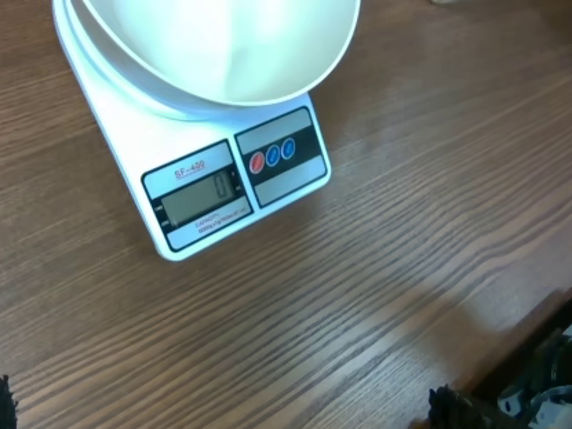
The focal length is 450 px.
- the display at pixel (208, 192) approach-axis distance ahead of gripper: 22 cm
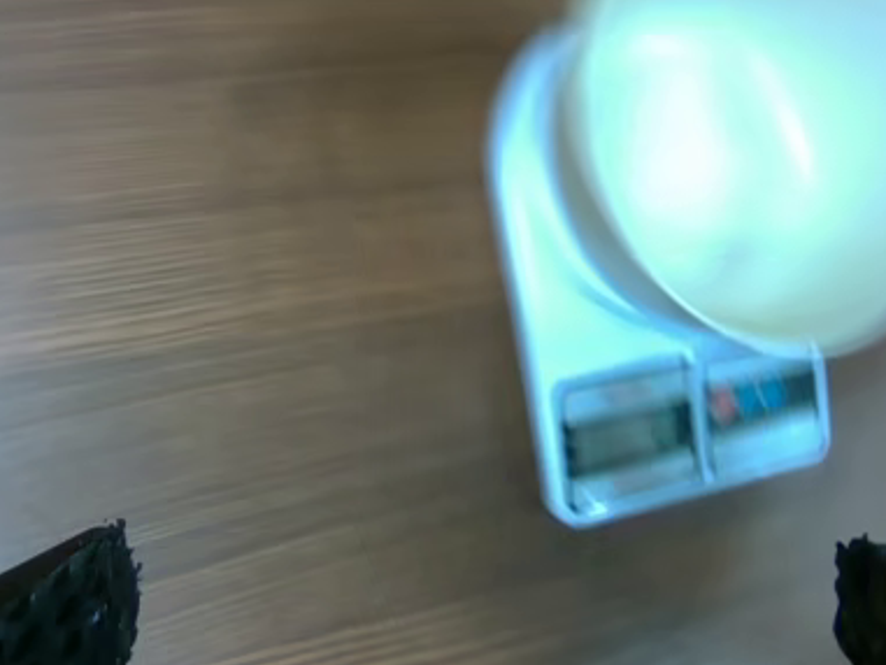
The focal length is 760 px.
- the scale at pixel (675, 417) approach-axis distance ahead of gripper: 21 cm
